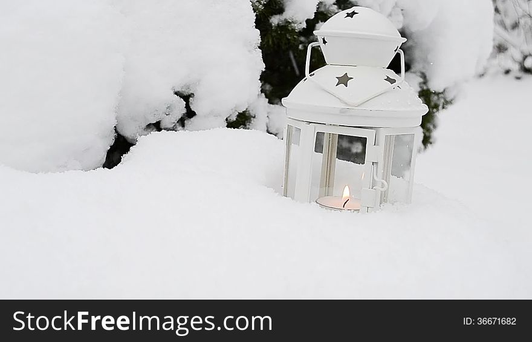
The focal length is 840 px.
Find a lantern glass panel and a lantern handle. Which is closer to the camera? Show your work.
Lantern glass panel: at (291, 160), depth ≈ 89.2 cm
Lantern handle: at (342, 97), depth ≈ 79.2 cm
Depths: 79.2 < 89.2
Closer: lantern handle
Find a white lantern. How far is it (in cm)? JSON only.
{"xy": [353, 119], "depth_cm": 79.4}
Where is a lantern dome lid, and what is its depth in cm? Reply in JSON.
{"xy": [358, 97], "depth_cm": 79.1}
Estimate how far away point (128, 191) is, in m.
0.772
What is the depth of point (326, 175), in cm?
89.6
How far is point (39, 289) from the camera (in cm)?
66.0
